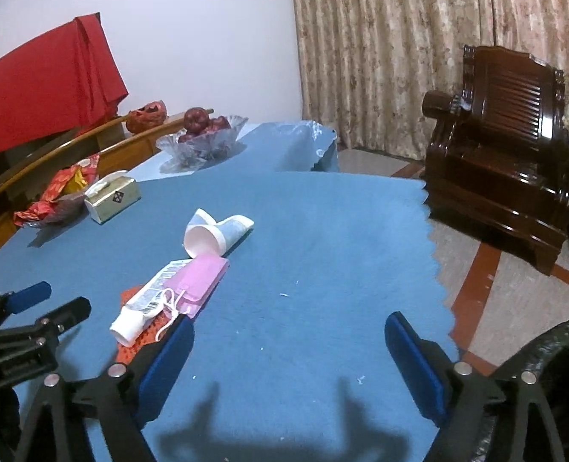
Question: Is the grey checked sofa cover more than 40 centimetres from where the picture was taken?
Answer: Not in the image.

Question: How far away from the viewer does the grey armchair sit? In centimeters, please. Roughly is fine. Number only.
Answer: Not in frame.

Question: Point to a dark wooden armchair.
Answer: column 502, row 157

